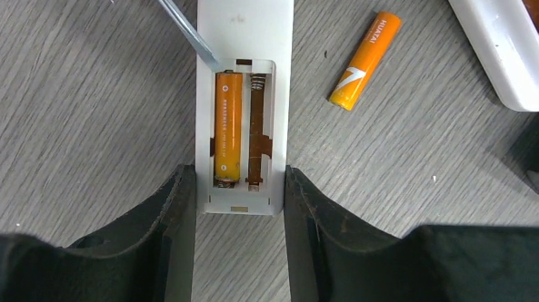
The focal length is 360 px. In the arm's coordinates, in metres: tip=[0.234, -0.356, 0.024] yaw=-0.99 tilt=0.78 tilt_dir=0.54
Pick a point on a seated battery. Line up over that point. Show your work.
Seated battery: pixel (225, 126)
Where the gripper would land: (240, 174)
Error right in the picture ≈ -0.007 m
Error up in the picture ≈ 0.021 m
Picture right, in the arm's axes = (cos(yaw), sin(yaw)) = (cos(-0.99), sin(-0.99)) = (0.549, -0.836)
Picture up, in the arm's axes = (-sin(yaw), cos(yaw)) = (0.836, 0.549)
Move = error right × picture right + error up × picture up = -0.007 × (0.549, -0.836) + 0.021 × (0.836, 0.549) = (0.014, 0.017) m
New position = tip + move = (0.234, -0.356) + (0.014, 0.017) = (0.248, -0.339) m
Distance to move = √(0.014² + 0.017²) = 0.022 m
Already lined up (within 0.02 m)? 0.022 ≥ 0.02, so no
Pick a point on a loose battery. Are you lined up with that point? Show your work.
Loose battery: pixel (364, 60)
Where the gripper would land: (240, 174)
Error right in the picture ≈ 0.051 m
Error up in the picture ≈ 0.048 m
Picture right, in the arm's axes = (cos(yaw), sin(yaw)) = (cos(-0.99), sin(-0.99)) = (0.549, -0.836)
Picture up, in the arm's axes = (-sin(yaw), cos(yaw)) = (0.836, 0.549)
Move = error right × picture right + error up × picture up = 0.051 × (0.549, -0.836) + 0.048 × (0.836, 0.549) = (0.068, -0.016) m
New position = tip + move = (0.234, -0.356) + (0.068, -0.016) = (0.302, -0.372) m
Distance to move = √(0.068² + (-0.016)²) = 0.070 m
Lined up (within 0.02 m)? 0.070 ≥ 0.02, so no
